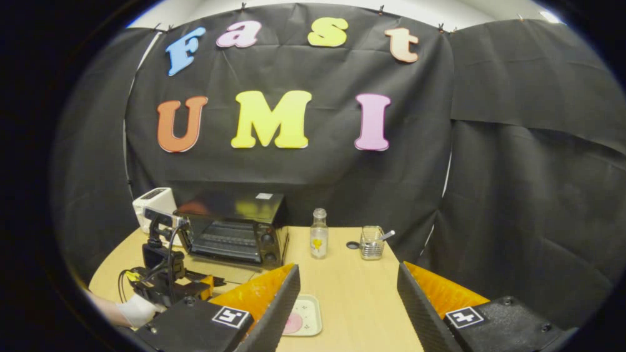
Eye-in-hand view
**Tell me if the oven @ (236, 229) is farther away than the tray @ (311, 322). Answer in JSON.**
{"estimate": true}

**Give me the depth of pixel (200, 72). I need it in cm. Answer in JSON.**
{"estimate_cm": 76.9}

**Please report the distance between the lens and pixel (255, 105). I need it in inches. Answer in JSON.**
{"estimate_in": 34.8}

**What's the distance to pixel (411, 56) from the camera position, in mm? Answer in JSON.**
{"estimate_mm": 862}

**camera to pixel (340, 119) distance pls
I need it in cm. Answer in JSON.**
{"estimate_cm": 89.8}

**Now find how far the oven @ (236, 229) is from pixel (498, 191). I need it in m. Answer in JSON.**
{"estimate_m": 1.098}

